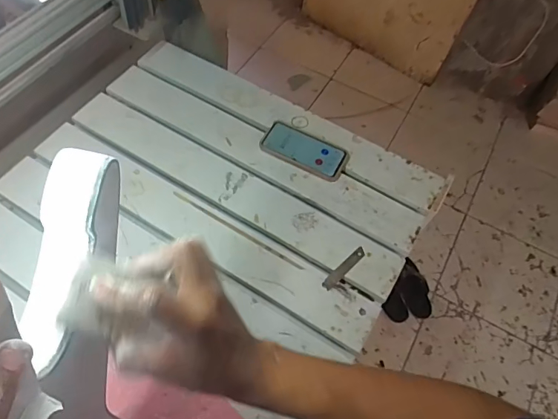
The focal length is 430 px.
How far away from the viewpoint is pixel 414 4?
189.6 cm

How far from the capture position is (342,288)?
2.398 ft

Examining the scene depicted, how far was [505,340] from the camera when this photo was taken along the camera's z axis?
5.078 feet

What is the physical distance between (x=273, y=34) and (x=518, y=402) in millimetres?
1914

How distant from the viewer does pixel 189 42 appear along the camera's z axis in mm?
963

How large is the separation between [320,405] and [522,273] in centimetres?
159.4

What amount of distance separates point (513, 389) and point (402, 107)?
1.248 m

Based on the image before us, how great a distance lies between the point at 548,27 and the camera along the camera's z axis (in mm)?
1834

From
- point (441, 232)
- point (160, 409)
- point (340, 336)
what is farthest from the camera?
point (441, 232)

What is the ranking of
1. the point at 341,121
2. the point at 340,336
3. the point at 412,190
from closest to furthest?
the point at 340,336, the point at 412,190, the point at 341,121

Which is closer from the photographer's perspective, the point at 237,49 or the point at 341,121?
the point at 341,121

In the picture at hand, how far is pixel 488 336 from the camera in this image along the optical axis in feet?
5.082

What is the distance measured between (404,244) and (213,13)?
45.25 inches

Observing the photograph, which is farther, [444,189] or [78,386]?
[444,189]

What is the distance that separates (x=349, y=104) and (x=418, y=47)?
1.263 feet

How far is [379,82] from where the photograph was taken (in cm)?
219.3

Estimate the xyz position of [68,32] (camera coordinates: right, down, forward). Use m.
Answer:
(-0.374, -0.314, 0.752)

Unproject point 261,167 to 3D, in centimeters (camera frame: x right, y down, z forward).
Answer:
(-3.6, -8.0, 84.2)

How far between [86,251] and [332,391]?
22.6 cm

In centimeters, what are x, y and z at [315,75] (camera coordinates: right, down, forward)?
(16.3, -61.7, 206.1)

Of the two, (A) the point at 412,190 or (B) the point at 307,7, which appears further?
(B) the point at 307,7

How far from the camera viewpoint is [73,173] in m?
0.318

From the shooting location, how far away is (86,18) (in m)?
0.775
